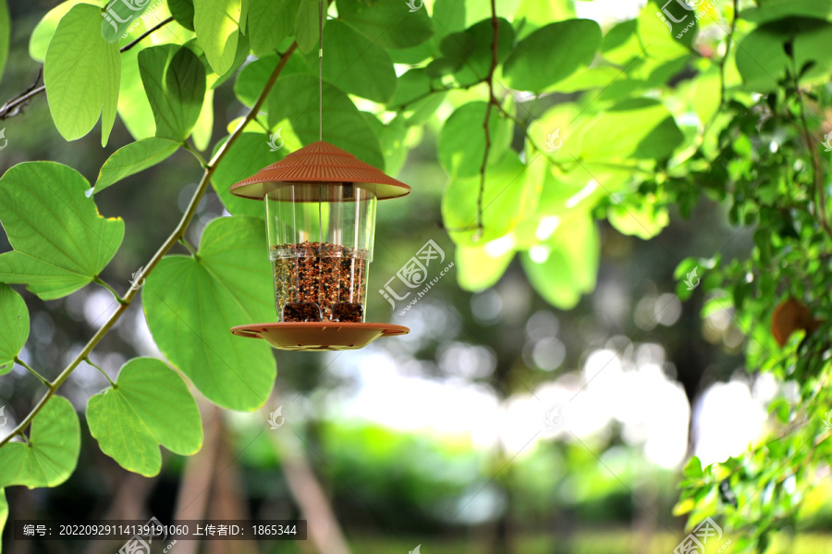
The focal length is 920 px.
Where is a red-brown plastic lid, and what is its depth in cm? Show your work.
Pixel: (320, 172)
Edge pixels: (231, 185), (407, 185)
Span in pixels = 407 − 231 = 176 px
Physical span ≈ 16.9 cm
Distance from the camera = focal length × physical span / span in pixels = 920 × 16.9 / 176 = 88.3 cm
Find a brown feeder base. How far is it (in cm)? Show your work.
Pixel: (318, 335)
Edge pixels: (231, 331), (409, 331)
Span in pixels = 409 − 231 = 178 px
Physical span ≈ 16.6 cm
Distance from the camera = focal length × physical span / span in pixels = 920 × 16.6 / 178 = 85.8 cm
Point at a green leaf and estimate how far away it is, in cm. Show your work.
Pixel: (214, 311)
Edge pixels: (211, 222), (222, 405)
Span in pixels = √((222 − 211)² + (405 − 222)²) = 183 px
Physical span ≈ 19.8 cm
Distance from the camera = focal length × physical span / span in pixels = 920 × 19.8 / 183 = 99.5 cm
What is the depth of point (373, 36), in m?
0.97
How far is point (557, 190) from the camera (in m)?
1.31
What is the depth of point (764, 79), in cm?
117.2
